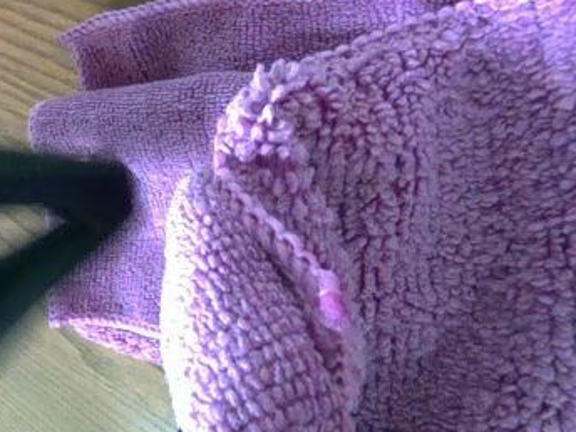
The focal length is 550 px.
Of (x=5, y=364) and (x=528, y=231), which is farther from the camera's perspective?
(x=5, y=364)

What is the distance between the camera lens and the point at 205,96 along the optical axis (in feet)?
0.458

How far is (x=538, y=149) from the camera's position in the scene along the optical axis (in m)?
0.108

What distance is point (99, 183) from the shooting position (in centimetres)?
11.7

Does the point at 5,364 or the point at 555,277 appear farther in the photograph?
the point at 5,364

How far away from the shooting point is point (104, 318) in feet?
0.524

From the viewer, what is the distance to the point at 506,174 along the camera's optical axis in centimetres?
11.0

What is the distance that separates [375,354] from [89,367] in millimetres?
144

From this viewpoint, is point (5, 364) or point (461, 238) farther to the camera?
point (5, 364)

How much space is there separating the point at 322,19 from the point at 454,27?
3.5 cm

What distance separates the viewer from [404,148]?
10.7cm

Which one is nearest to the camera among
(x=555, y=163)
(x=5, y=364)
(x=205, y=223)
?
(x=205, y=223)

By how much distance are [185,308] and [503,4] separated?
0.276 ft

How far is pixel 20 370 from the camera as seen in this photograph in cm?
23.2

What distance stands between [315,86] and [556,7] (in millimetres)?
47

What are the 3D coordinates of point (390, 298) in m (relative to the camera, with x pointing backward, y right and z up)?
(-0.108, 0.020, -0.016)

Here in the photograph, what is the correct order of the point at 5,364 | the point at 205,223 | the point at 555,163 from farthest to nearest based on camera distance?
the point at 5,364, the point at 555,163, the point at 205,223

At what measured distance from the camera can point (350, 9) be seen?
0.428ft

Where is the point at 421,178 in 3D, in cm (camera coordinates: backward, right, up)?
(-10.8, 2.5, 0.7)

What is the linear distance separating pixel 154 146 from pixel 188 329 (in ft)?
0.263

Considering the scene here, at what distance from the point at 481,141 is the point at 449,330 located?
0.037m

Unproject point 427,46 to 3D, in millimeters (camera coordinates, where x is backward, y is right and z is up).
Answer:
(-109, 26, 33)

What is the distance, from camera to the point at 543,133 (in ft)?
0.354
